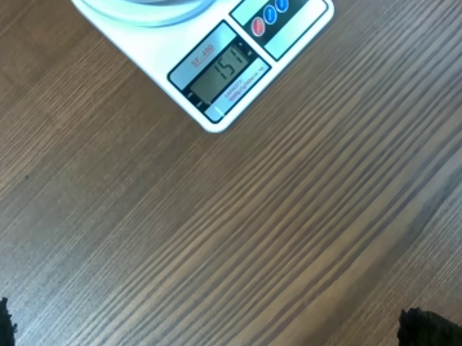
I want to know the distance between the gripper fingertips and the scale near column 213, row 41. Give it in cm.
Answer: Around 28 centimetres to the scale.
